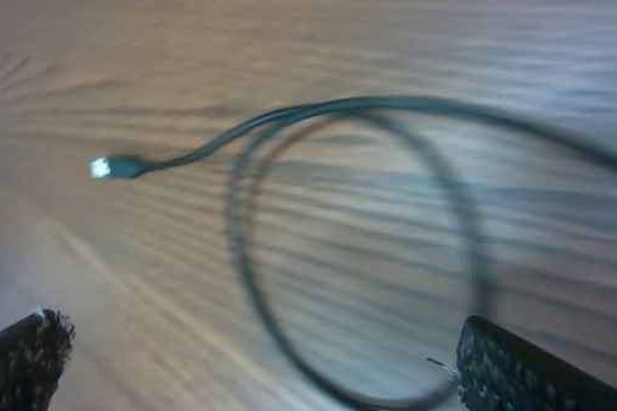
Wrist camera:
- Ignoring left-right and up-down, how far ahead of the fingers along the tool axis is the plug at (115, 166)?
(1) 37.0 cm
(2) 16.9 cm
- (2)
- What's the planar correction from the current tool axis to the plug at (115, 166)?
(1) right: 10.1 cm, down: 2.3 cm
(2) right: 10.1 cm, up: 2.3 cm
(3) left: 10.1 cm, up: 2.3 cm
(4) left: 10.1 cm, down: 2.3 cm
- (4)
